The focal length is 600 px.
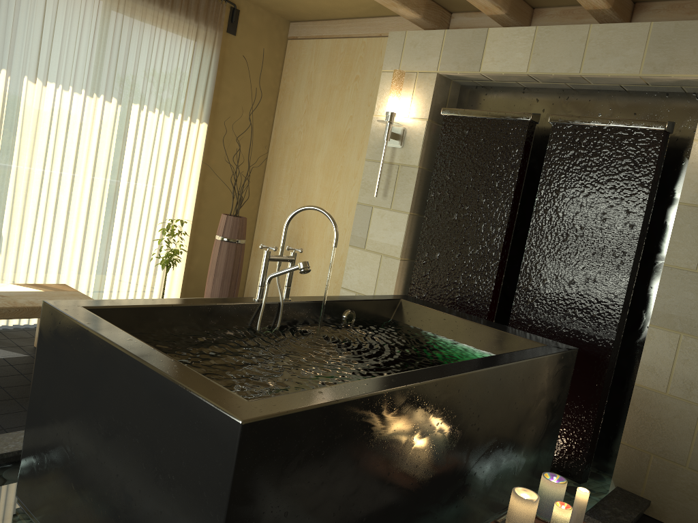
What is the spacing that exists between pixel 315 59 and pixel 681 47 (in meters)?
2.90

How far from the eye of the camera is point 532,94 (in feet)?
12.4

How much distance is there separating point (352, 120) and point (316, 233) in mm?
955

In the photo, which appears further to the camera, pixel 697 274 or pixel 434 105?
pixel 434 105

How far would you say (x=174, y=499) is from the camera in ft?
4.95

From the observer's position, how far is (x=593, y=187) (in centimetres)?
324

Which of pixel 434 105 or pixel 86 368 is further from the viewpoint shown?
pixel 434 105

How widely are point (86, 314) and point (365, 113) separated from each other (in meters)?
3.17

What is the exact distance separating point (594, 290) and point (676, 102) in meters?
1.11

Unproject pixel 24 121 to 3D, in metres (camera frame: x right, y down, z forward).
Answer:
(-2.04, -0.82, 3.80)

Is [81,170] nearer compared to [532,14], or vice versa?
[532,14]

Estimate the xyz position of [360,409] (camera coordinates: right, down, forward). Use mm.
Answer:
(33, 440, 1690)

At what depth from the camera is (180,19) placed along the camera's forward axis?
14.6ft

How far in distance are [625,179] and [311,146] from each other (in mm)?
2632

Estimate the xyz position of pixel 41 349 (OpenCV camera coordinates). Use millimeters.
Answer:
(-1027, 326, 2022)

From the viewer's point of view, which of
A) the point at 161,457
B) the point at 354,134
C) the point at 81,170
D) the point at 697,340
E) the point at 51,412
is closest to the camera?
the point at 161,457

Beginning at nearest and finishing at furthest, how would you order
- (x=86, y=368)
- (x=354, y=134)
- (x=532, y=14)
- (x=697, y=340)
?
(x=86, y=368)
(x=697, y=340)
(x=532, y=14)
(x=354, y=134)

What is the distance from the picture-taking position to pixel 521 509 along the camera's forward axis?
2119 millimetres

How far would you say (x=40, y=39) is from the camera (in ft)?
12.4

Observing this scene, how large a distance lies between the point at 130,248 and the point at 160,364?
3128 millimetres

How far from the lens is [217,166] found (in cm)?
502

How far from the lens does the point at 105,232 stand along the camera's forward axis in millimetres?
4375

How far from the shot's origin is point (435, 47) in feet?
12.8
